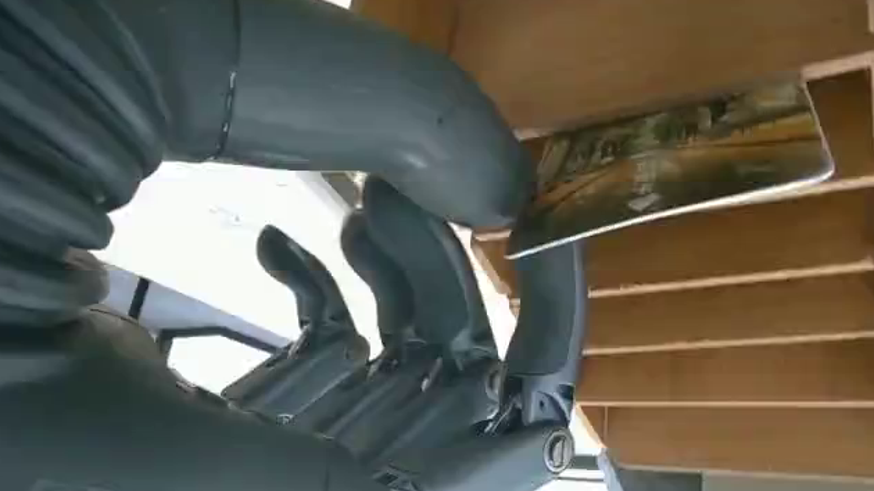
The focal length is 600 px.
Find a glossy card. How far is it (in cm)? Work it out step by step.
Pixel: (673, 164)
Edges: (533, 195), (821, 126)
Span in pixels = sqrt((821 - 533)^2 + (195 - 126)^2) = 296 px
Real span: about 5.3 cm
Depth = focal length * real span / span in pixels = 600 * 5.3 / 296 = 10.7 cm
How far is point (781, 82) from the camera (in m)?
0.107
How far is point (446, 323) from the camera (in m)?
0.144
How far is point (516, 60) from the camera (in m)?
0.145
